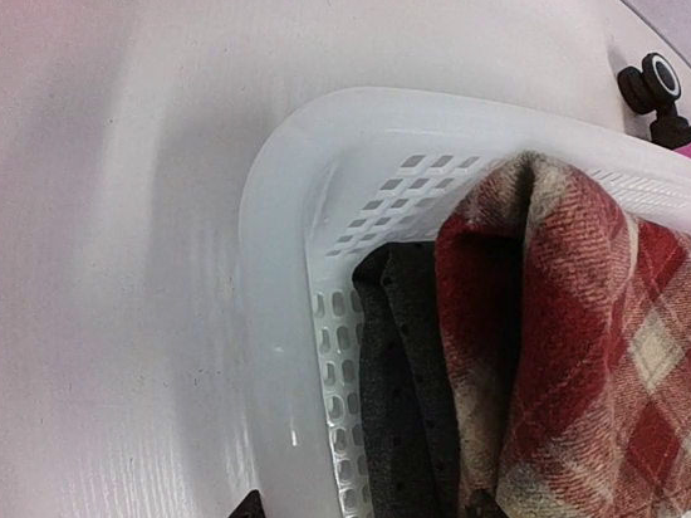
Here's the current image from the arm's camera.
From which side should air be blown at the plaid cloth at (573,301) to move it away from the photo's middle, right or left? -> Left
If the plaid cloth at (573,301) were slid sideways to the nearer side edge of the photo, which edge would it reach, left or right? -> Right
